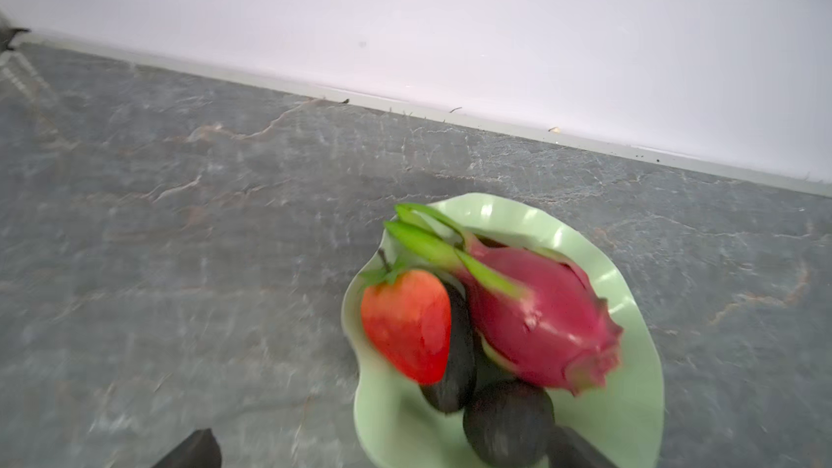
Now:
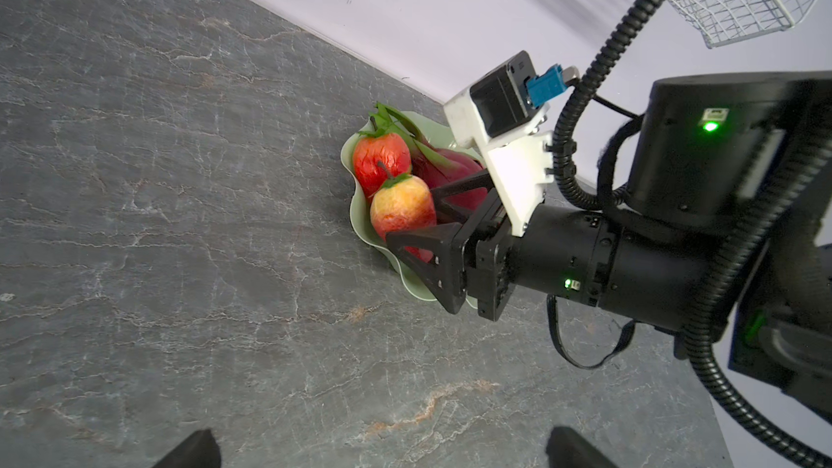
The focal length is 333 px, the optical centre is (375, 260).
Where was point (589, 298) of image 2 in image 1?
moved
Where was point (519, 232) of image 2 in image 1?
moved
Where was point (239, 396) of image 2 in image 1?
out of view
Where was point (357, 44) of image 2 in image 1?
[384, 89]
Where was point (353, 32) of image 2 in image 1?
[377, 76]
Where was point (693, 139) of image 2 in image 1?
moved
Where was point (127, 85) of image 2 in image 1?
[104, 253]
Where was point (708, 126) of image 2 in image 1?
moved
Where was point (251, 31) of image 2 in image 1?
[246, 126]
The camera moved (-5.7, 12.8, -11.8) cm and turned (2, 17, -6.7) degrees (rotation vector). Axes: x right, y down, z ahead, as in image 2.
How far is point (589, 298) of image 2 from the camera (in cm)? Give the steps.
Same point in image 1: it moved, so can't triangulate
Depth by eye ≈ 20.5 cm
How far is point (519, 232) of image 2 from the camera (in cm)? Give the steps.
Same point in image 1: it moved, so can't triangulate
Depth by eye ≈ 21.4 cm
